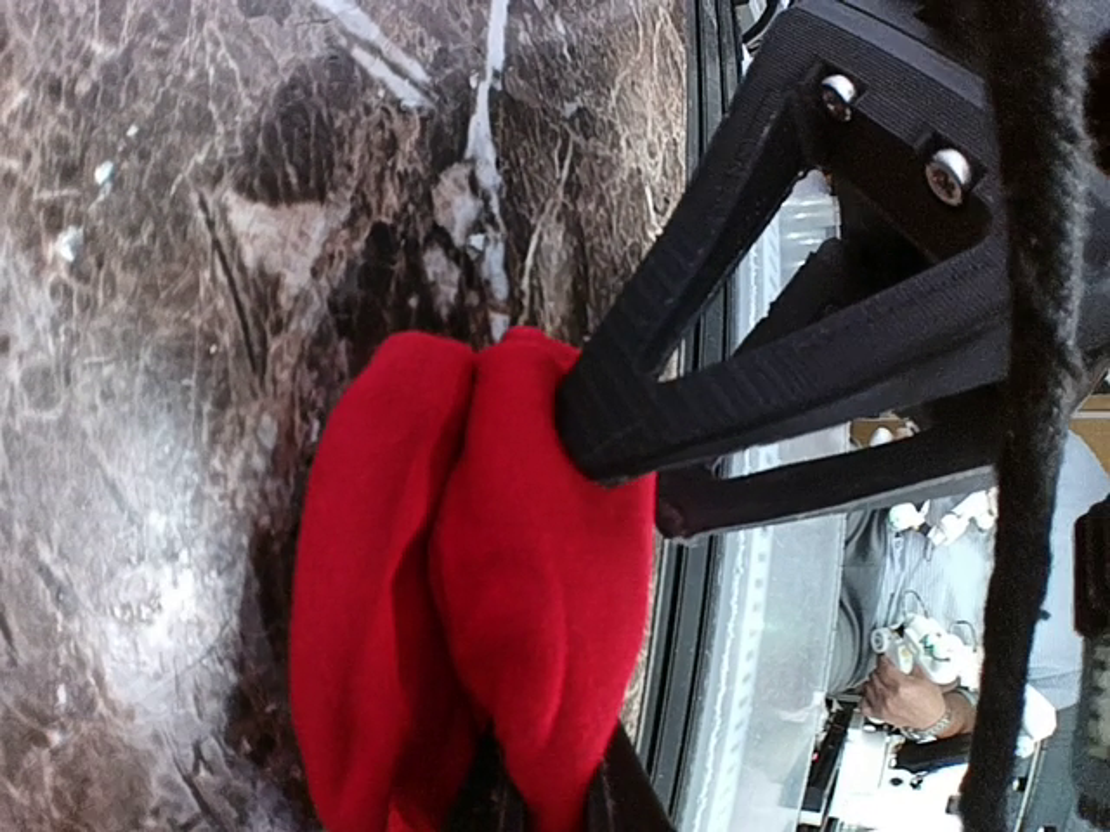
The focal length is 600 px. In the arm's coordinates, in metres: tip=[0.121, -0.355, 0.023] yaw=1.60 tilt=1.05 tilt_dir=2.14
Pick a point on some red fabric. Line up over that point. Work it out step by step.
Red fabric: at (472, 585)
Where the gripper would land: (495, 711)
Offset right in the picture ≈ -0.020 m
Offset up in the picture ≈ 0.030 m
Picture right, in the arm's axes = (cos(yaw), sin(yaw)) = (cos(1.60), sin(1.60)) = (-0.029, 1.000)
Picture up, in the arm's axes = (-sin(yaw), cos(yaw)) = (-1.000, -0.029)
Move = offset right × picture right + offset up × picture up = -0.020 × (-0.029, 1.000) + 0.030 × (-1.000, -0.029) = (-0.029, -0.021) m
Goal = tip + move = (0.121, -0.355) + (-0.029, -0.021) = (0.092, -0.376) m
Distance to move = √((-0.029)² + (-0.021)²) = 0.036 m
Lined up to begin with (within 0.02 m)? 0.036 ≥ 0.02, so no
